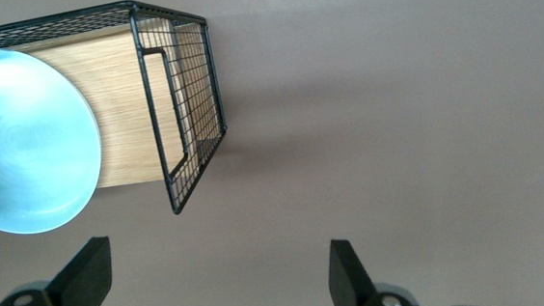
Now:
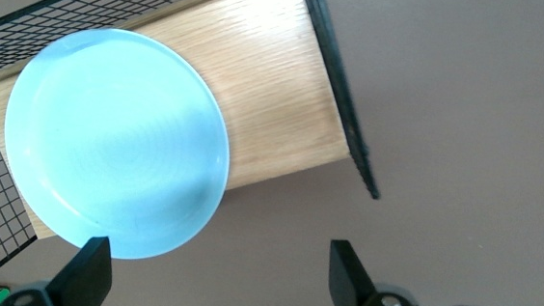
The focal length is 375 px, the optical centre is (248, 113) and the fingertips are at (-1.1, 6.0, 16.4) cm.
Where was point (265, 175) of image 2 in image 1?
[133, 180]
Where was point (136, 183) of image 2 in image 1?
[30, 173]
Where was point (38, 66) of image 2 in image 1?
out of view
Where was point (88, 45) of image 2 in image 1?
out of view
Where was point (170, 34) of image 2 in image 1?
[66, 59]
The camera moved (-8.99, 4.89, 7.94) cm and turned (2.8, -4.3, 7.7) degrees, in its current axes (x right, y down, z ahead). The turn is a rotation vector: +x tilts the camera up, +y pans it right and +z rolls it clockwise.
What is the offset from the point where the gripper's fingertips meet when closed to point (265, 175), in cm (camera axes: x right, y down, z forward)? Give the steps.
Same point in image 1: (133, 180)
Lens distortion: small
Corrected for the turn = (133, 180) rotated by (-2.8, 4.3, -7.7) degrees = (173, 210)
Parallax in x = 173 − 265 = -92 px
Pixels from centre = 173 − 248 = -75 px
Depth = (focal length × move right − pixels from centre × move ahead) / parallax = (375 × (-8.99) − (-75) × 7.94) / (-92) = (-3371.25 − (-595.5)) / (-92) = -2775.75 / (-92) = 30.2 cm
Right of the camera = (x − centre x) × depth / focal length = (265 − 248) × 30.2 / 375 = 1.4 cm
Down from the camera = (y − centre y) × depth / focal length = (175 − 113) × 30.2 / 375 = 5.0 cm
Offset = (right, down, depth) − fingertips = (1.4, 5.0, 30.2) − (-1.1, 6.0, 16.4) = (2.5, -1.0, 13.8) cm
Between the fingers? no
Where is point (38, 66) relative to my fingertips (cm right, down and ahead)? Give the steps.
Same point in image 1: out of view, so can't triangulate
Depth ≈ 28.9 cm
Right of the camera ≈ -16.4 cm
Down from the camera ≈ -3.7 cm
Offset = (right, down, depth) − fingertips = (-16.4, -3.7, 28.9) − (-1.1, 6.0, 16.4) = (-15.3, -9.7, 12.5) cm
Between the fingers? no
